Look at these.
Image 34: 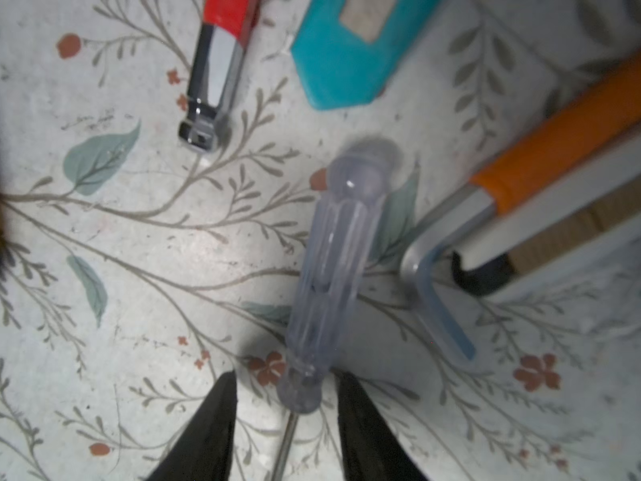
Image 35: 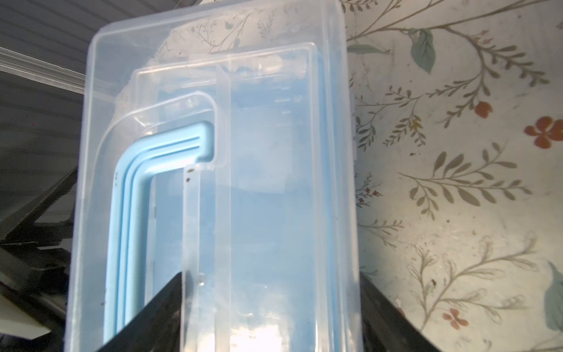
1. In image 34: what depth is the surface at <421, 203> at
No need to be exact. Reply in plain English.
Its depth is about 8 cm.
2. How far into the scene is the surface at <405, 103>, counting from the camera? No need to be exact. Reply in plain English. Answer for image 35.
That's 16 cm.
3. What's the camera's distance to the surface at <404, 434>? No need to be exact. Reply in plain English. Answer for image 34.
Its depth is about 11 cm.
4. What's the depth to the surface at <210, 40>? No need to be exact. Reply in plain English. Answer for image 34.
That's 6 cm.
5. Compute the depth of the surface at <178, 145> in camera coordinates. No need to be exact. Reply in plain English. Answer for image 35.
Approximately 9 cm.
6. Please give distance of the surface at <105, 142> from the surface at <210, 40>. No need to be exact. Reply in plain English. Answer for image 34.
Estimated: 5 cm.
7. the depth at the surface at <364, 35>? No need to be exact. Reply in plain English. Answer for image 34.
Somewhere near 6 cm.
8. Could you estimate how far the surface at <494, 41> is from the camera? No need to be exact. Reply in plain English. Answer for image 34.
Approximately 7 cm.
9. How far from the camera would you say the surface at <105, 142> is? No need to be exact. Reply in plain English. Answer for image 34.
Around 8 cm.
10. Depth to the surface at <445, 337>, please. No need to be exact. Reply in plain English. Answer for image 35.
14 cm or so.
